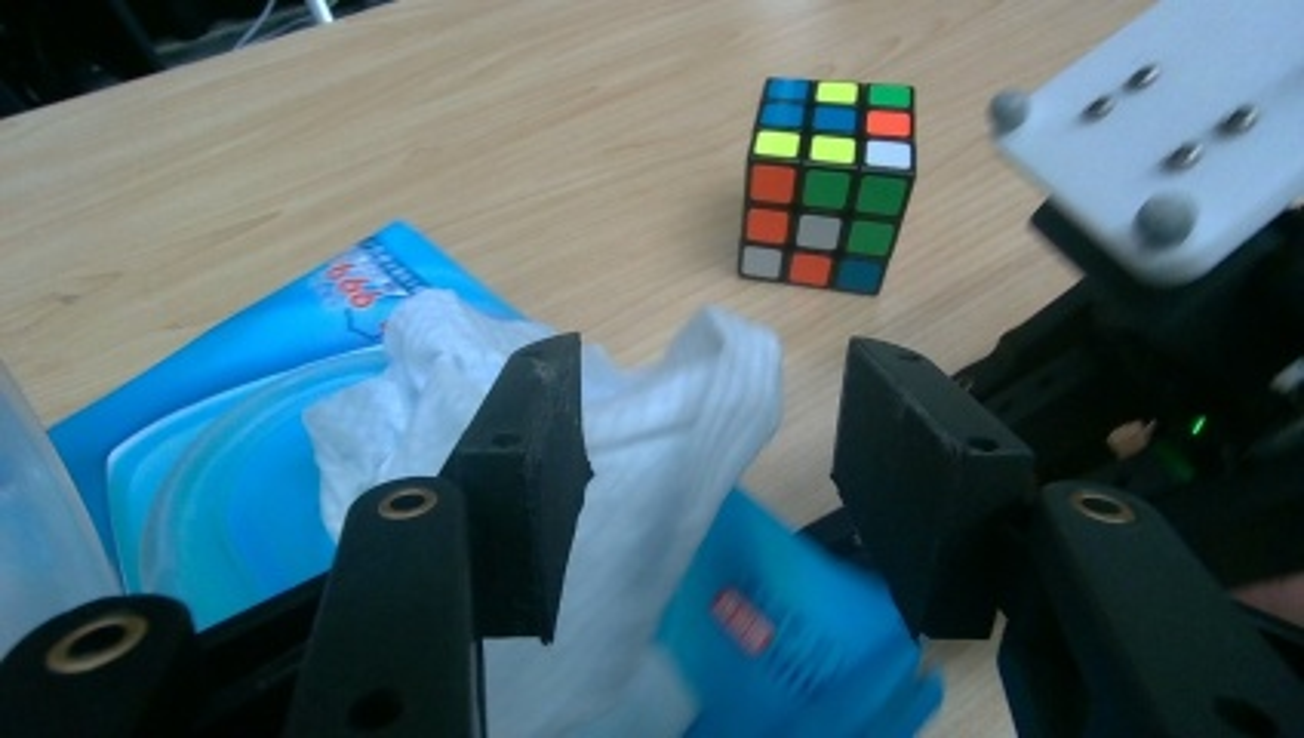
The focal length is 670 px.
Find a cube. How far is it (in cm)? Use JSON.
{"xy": [831, 155], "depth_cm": 22.4}
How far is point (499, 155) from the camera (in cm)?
33.7
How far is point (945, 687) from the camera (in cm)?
17.3
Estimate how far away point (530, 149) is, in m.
0.339
